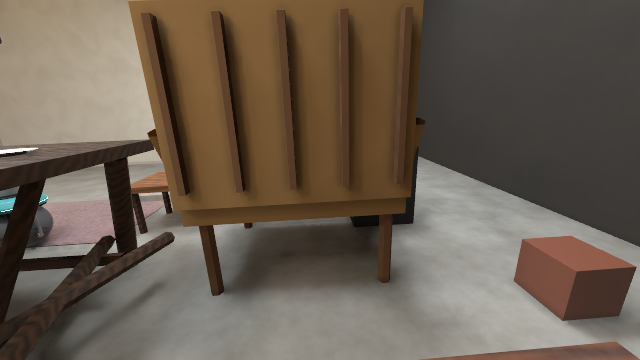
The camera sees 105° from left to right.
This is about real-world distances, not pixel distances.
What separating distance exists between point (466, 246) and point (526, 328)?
25.39 inches

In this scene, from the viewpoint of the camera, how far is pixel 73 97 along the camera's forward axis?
15.637ft

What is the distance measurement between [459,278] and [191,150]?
1478 millimetres

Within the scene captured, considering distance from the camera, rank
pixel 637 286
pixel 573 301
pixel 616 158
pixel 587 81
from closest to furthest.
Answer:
1. pixel 573 301
2. pixel 637 286
3. pixel 616 158
4. pixel 587 81

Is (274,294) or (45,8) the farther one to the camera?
(45,8)

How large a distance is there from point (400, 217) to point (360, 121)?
3.944ft

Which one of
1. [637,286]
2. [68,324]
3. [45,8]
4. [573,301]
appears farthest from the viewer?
[45,8]

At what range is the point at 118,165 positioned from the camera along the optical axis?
1259mm

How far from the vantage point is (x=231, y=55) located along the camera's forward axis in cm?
91.3

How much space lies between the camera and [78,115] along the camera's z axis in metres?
4.859

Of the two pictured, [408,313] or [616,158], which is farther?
[616,158]

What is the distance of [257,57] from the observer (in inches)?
36.22

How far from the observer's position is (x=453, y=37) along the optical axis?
3.350 m

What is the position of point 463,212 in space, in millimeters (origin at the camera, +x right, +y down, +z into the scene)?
(1251, 283, 2160)

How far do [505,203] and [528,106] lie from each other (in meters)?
0.919

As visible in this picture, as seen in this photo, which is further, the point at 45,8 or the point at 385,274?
the point at 45,8

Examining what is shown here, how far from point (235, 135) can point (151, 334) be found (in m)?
0.949

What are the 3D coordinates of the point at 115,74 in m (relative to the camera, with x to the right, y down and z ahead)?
(-3.882, -2.003, 4.703)

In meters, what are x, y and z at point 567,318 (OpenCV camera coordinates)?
(1.061, 0.594, 1.062)

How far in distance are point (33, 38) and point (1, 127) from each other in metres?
1.888

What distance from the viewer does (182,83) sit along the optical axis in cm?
92.8

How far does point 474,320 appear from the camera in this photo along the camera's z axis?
1.086 m

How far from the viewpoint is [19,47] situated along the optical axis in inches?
176.74
